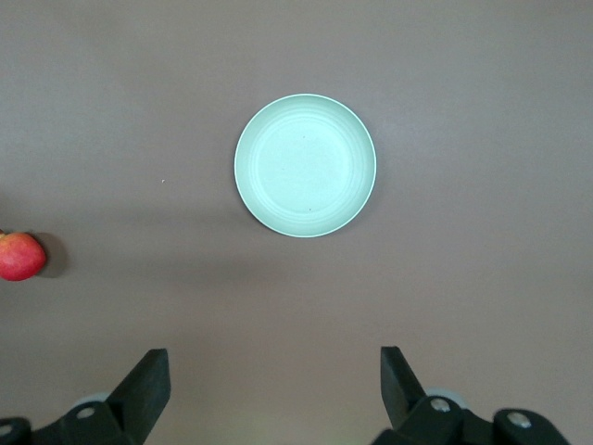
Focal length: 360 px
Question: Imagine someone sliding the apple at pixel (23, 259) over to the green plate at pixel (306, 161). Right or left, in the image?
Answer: Right.

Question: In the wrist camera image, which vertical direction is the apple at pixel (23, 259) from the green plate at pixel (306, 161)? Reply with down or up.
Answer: Down.

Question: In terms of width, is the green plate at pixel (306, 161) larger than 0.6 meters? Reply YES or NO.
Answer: NO.

